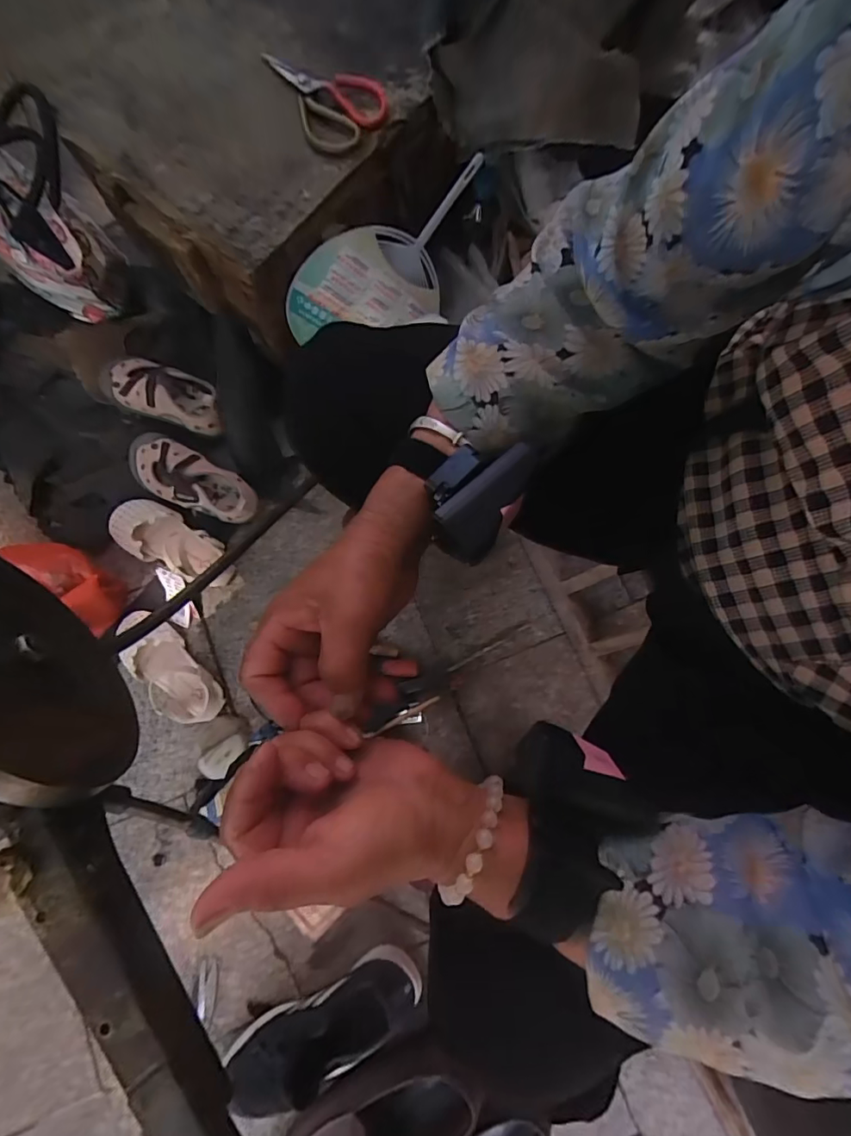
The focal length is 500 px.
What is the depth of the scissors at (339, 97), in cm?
56.7
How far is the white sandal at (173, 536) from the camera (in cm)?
70.8
